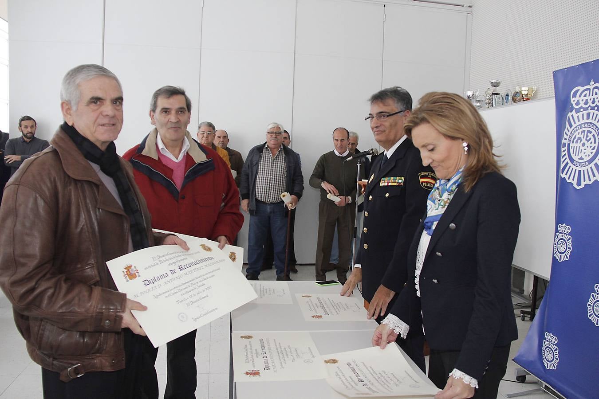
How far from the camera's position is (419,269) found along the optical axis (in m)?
1.46

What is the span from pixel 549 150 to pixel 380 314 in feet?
5.52

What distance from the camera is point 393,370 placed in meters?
1.28

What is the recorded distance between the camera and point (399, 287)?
5.75 feet

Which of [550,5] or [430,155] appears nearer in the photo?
[430,155]

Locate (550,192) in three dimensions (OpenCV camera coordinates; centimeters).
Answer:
(157, -5, 267)

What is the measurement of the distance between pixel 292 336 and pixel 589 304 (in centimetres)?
168

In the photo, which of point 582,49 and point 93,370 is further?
point 582,49

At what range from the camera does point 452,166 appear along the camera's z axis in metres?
1.32

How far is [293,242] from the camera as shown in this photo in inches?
232

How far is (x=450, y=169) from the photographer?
133 centimetres

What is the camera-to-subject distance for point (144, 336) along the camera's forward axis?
1.49 m

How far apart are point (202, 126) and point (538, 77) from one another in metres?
3.95

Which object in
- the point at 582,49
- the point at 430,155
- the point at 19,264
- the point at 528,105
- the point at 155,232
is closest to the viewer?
the point at 19,264

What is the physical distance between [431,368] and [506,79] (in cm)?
508

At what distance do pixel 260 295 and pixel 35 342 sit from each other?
974 millimetres

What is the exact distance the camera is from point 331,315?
1767 mm

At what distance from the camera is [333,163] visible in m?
5.42

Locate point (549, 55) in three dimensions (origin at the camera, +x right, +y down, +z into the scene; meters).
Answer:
(2.75, -1.59, 4.69)

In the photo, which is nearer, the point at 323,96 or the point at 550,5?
the point at 550,5

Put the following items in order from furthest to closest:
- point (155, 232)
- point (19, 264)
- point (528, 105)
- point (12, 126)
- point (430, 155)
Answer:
point (12, 126) → point (528, 105) → point (155, 232) → point (430, 155) → point (19, 264)

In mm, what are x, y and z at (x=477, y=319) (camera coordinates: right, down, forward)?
(491, 333, 1178)

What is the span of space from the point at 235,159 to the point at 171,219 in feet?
12.2
